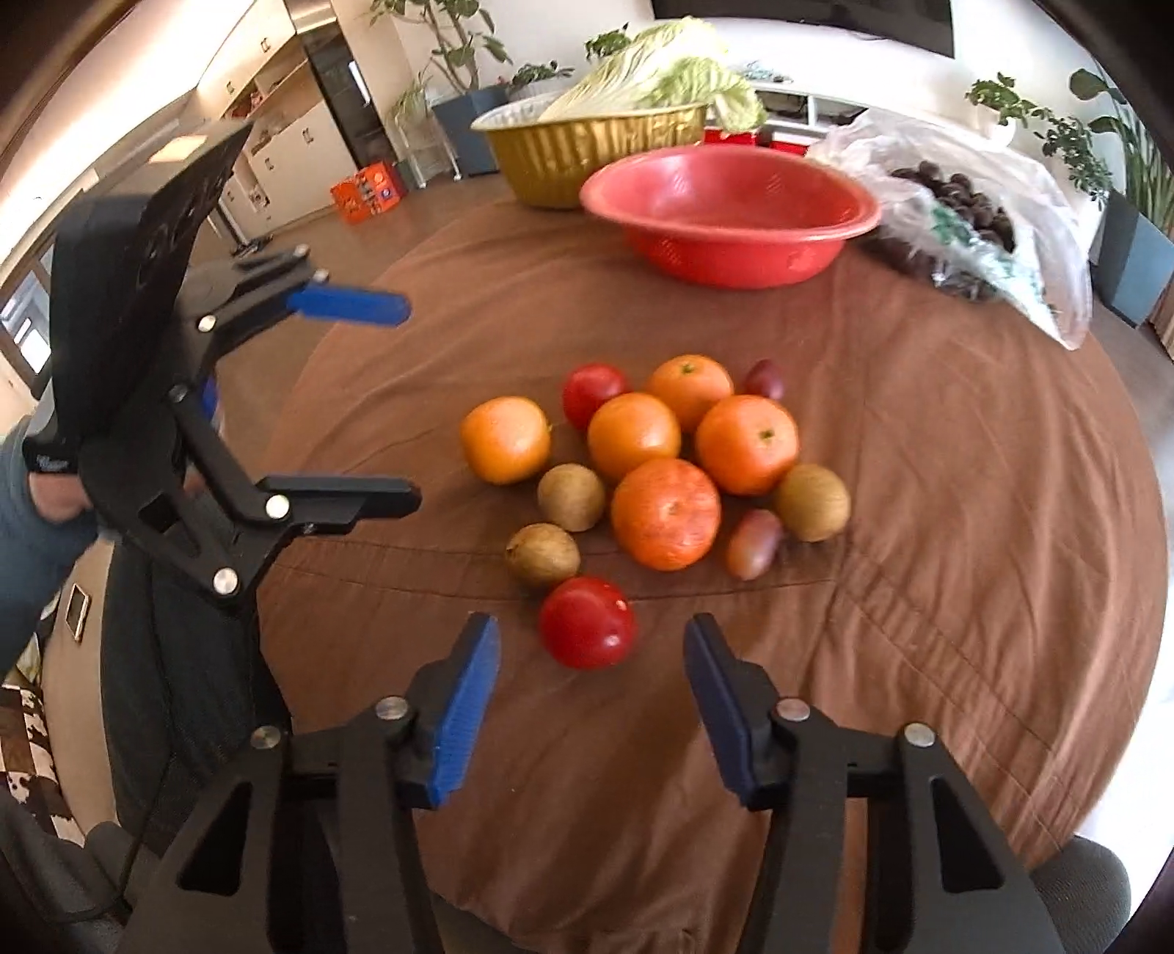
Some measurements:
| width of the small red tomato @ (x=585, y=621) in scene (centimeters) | 3.0 |
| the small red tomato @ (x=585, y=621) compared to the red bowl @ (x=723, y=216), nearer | small red tomato |
